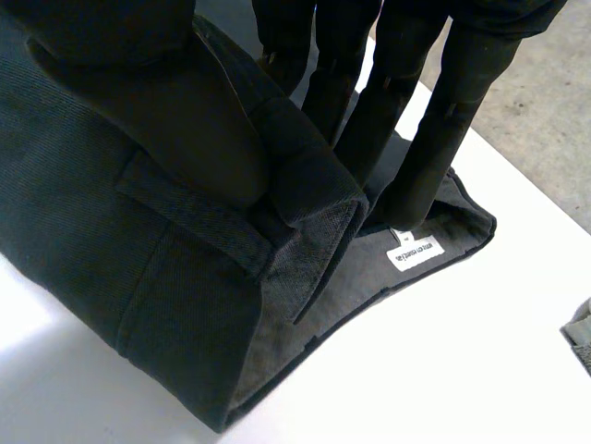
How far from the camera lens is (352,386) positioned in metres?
0.17

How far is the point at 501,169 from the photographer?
585 millimetres

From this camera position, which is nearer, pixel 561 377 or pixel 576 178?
pixel 561 377

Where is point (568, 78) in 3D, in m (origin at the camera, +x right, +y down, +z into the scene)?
(0.435, -0.222, 0.568)

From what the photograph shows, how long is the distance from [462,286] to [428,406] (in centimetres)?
12.0

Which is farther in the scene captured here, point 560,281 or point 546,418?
point 560,281

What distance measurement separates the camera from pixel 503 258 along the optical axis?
0.35 meters

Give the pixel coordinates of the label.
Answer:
[413,252]

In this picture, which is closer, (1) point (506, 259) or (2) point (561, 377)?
(2) point (561, 377)

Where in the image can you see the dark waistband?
[305,194]

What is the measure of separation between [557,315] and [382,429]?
0.26m

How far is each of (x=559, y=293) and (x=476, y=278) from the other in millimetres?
135

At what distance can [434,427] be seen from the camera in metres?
0.18

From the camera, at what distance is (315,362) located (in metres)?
0.17

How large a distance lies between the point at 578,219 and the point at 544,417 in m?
0.51

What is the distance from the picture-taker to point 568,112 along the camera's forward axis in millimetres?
579

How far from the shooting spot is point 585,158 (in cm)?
58.2

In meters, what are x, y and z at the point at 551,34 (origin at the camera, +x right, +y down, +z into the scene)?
(0.407, -0.289, 0.566)

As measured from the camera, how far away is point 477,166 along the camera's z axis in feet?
1.69
